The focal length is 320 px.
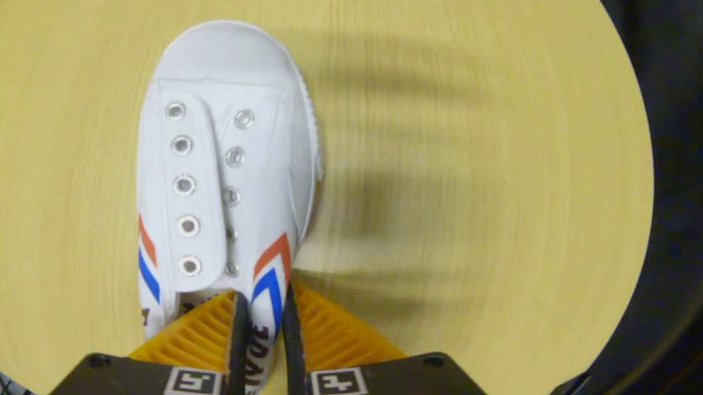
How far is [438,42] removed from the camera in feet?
0.591

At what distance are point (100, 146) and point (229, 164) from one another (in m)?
0.105

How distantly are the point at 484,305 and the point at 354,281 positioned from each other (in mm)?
81

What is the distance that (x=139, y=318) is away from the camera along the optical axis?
145 mm

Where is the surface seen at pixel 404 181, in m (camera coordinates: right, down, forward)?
(0.027, -0.009, 0.166)

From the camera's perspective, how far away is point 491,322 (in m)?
0.166

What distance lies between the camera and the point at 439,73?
0.579 ft

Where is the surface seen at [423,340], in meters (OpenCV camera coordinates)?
(0.044, 0.092, 0.160)

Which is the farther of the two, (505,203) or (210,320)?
(505,203)

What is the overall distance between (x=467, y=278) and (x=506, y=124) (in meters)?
0.103

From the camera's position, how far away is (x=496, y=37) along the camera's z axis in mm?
186

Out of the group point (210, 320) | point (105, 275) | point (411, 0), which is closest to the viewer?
point (210, 320)

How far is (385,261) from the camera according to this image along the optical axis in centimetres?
16.1

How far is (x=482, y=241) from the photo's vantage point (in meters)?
0.168

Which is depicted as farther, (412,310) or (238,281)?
(412,310)

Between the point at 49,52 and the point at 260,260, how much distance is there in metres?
0.260

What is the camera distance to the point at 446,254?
16.5 cm

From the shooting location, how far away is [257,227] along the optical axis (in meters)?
0.127

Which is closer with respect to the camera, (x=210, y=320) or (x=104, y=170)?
(x=210, y=320)

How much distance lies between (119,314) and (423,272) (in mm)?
173

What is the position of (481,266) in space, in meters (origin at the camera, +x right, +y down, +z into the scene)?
(0.074, 0.046, 0.167)

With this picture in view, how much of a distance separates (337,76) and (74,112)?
17.9cm

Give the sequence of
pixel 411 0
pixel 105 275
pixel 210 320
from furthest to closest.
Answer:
pixel 411 0, pixel 105 275, pixel 210 320
